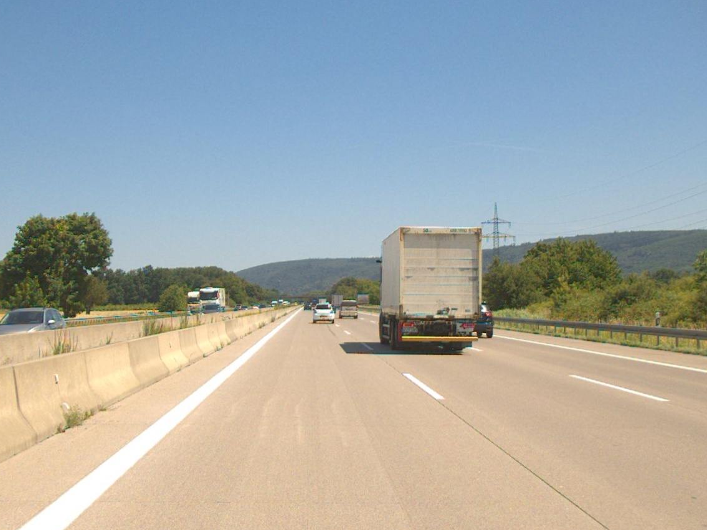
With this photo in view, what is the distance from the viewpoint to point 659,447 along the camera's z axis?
10974 mm

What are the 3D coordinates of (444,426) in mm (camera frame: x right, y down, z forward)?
(1151, 1951, 12717)

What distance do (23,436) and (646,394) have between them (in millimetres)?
11206

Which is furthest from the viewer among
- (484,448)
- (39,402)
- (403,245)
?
(403,245)

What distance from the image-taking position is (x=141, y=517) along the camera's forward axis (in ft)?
23.4

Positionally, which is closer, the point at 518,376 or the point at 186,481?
the point at 186,481

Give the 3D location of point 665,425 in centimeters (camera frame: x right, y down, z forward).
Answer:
(401, 197, 1297)

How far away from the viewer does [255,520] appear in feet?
23.3

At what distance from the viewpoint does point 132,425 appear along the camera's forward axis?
1271cm

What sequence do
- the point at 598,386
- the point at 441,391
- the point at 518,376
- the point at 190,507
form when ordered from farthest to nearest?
the point at 518,376
the point at 598,386
the point at 441,391
the point at 190,507

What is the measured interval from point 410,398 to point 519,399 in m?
1.77

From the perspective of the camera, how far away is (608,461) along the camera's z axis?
997 cm

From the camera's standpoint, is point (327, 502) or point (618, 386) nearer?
point (327, 502)

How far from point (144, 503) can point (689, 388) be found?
1370 centimetres

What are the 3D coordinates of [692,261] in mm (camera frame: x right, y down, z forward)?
(19567, -169, 58624)

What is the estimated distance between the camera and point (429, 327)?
30.5 meters

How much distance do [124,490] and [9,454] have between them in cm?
213

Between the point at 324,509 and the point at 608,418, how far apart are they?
7.28m

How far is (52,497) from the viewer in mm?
7883

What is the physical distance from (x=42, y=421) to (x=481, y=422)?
18.2 feet

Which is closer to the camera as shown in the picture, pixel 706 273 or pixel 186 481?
pixel 186 481

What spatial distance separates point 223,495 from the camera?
8026mm

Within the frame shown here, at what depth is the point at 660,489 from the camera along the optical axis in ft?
27.7
